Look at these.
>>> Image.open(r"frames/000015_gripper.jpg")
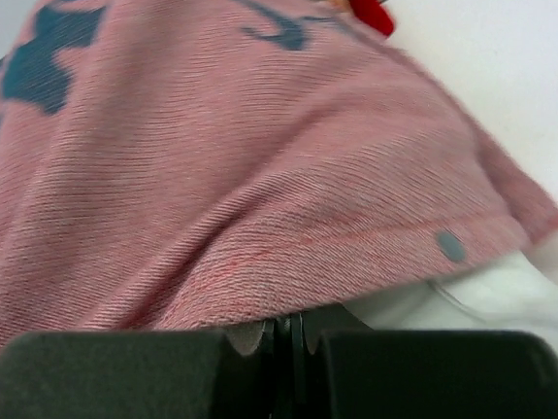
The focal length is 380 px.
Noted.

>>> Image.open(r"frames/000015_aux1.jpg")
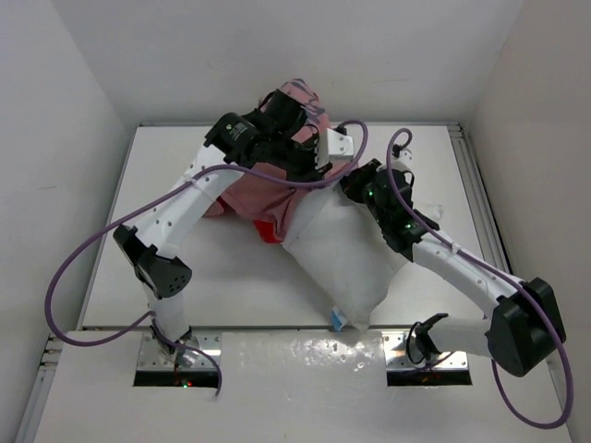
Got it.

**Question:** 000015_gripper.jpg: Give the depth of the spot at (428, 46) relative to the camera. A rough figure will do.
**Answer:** I'd say 41 cm.

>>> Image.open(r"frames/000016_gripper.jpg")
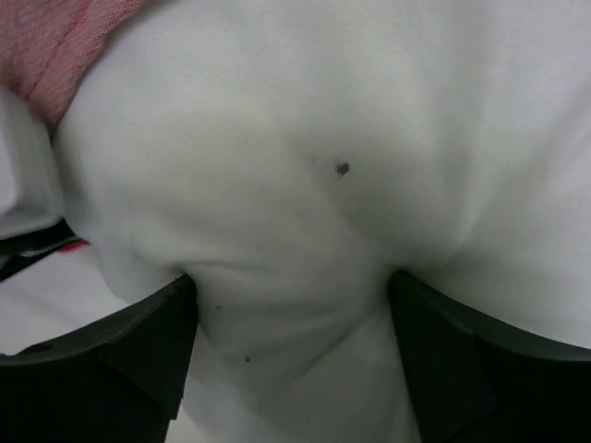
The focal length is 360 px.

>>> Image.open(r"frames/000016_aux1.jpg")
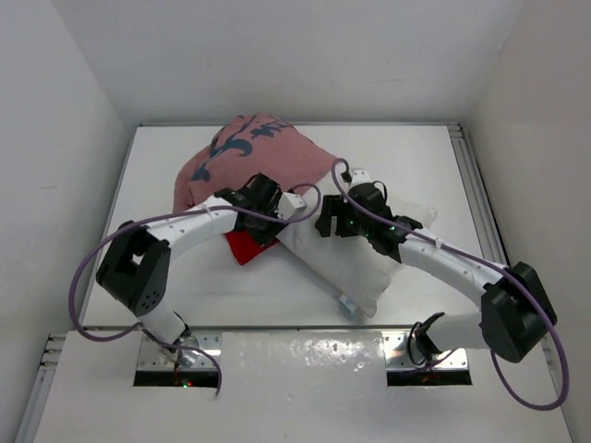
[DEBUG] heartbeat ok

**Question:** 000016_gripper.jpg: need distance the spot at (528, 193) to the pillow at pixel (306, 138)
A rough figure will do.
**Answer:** It's about 7 cm.

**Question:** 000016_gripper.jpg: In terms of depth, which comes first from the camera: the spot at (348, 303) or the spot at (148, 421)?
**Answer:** Looks like the spot at (148, 421).

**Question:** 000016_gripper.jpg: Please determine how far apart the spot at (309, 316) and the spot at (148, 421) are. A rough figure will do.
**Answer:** I'd say 6 cm.

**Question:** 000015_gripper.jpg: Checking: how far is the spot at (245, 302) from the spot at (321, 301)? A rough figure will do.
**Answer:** 2 cm or so.

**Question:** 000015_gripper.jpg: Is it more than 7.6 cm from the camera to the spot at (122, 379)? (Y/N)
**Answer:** N.

